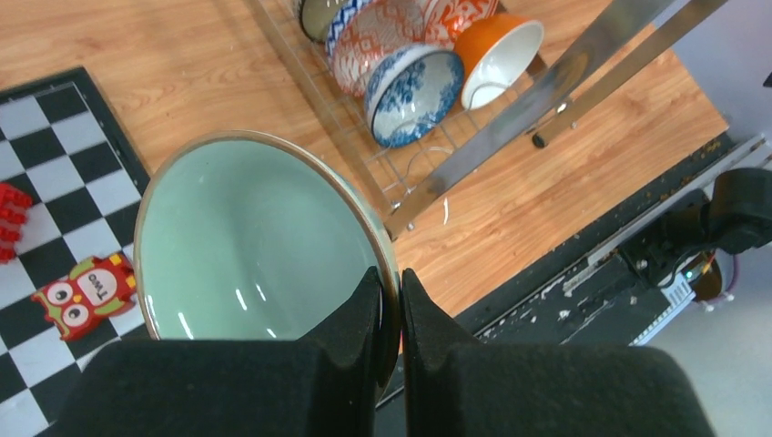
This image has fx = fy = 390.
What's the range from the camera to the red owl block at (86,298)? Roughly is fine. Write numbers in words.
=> thirty-three centimetres
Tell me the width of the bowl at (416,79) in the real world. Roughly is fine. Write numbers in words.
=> eleven centimetres
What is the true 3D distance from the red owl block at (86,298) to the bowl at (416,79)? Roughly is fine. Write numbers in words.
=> thirty-eight centimetres
